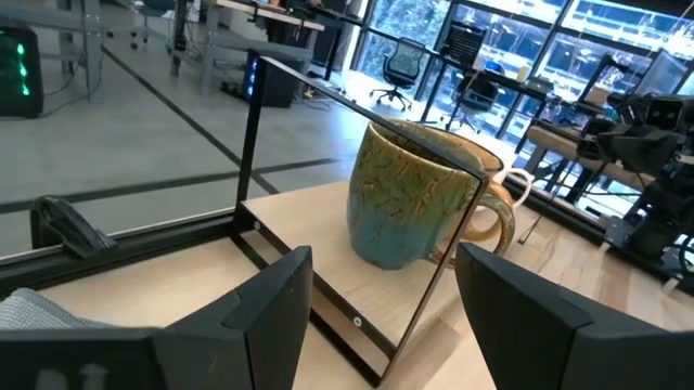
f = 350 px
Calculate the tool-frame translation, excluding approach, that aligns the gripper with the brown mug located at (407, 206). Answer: right: 3.2 cm, down: 4.0 cm
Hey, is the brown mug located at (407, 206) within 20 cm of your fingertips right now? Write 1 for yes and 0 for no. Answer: 1
